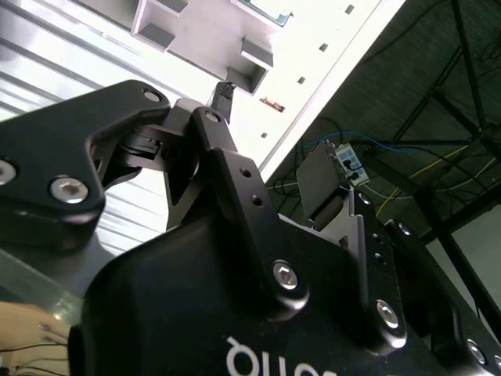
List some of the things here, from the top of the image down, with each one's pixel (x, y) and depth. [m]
- small brown object: [275, 105], 0.358 m
- black metal frame: [443, 230], 1.181 m

